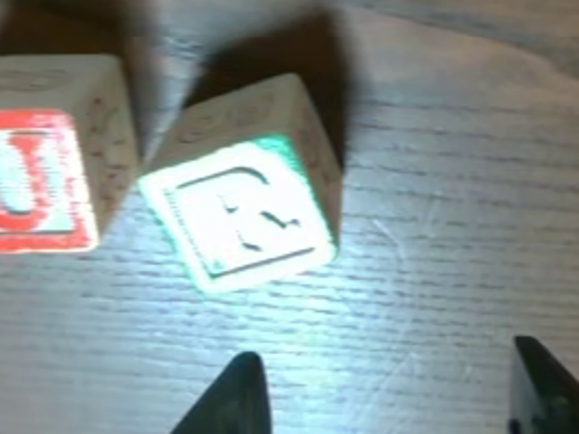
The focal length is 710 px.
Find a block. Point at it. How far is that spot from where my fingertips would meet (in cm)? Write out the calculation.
Where the fingertips would meet: pixel (369, 405), depth ≈ 9.5 cm
Block: pixel (239, 183), depth ≈ 12.9 cm
Forward = object depth - fingertip depth = 12.9 - 9.5 = 3.4 cm
Right of the fingertips ≈ -2.4 cm
Down from the fingertips ≈ -2.8 cm
Total distance = sqrt(forward^2 + right^2 + down^2) = sqrt(3.4^2 + (-2.4)^2 + (-2.8)^2) = 5.0 cm
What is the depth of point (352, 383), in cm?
19.1
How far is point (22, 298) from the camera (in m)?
0.178
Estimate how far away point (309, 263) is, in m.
0.138
